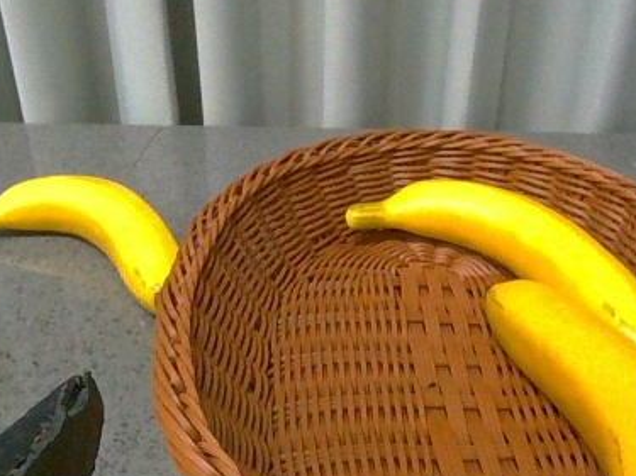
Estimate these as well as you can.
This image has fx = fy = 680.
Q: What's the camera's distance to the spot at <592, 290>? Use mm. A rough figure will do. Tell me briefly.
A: 322 mm or so.
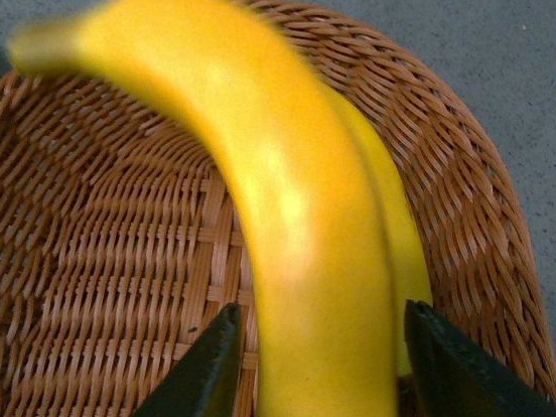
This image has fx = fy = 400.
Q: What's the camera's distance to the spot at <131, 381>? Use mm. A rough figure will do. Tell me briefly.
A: 184 mm or so.
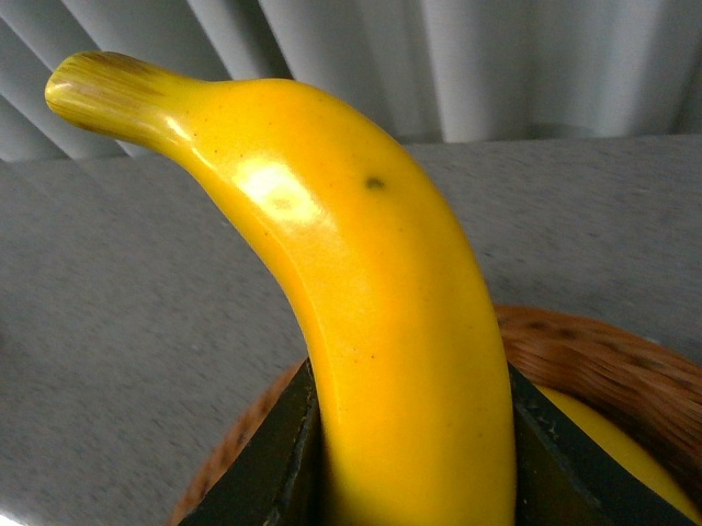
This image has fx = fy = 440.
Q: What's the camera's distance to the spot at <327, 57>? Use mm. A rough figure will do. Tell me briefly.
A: 337 mm or so.
